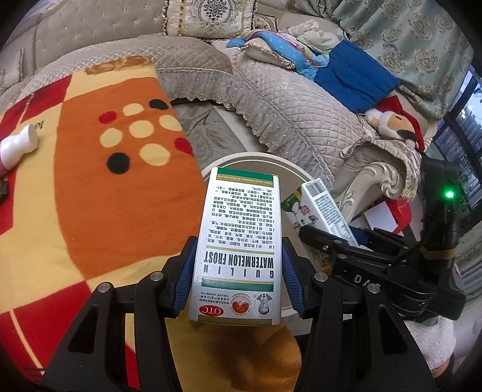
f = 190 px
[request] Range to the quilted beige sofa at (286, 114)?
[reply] approx. 698 millimeters
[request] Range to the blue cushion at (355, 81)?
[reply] approx. 699 millimeters
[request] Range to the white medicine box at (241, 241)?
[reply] approx. 106 millimeters
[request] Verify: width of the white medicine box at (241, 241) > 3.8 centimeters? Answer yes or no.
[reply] yes
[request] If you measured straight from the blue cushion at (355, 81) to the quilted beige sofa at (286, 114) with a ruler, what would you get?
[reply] approx. 508 millimeters
